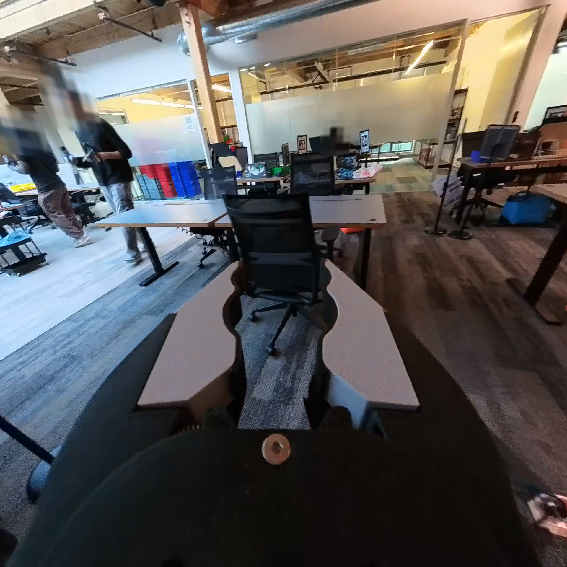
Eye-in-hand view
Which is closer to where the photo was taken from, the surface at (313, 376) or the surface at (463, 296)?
the surface at (313, 376)
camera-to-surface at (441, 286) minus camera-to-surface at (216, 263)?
-0.82 metres
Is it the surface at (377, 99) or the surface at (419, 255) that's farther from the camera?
the surface at (377, 99)
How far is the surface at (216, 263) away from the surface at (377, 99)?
4.21 metres
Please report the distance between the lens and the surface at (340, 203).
1.90 metres
